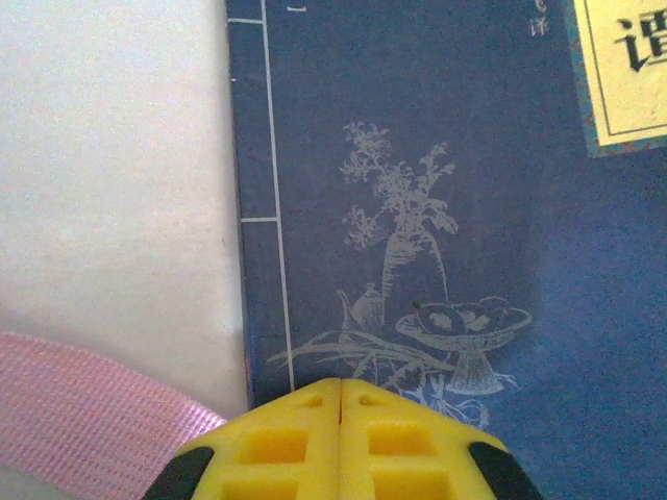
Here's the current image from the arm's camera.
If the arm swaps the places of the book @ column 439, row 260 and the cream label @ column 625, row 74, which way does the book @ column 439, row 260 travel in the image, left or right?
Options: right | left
right
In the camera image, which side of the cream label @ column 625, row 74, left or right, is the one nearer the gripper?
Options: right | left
left
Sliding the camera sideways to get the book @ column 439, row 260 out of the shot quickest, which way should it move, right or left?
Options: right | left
left
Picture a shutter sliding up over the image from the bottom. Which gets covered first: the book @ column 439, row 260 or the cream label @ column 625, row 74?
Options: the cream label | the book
the book
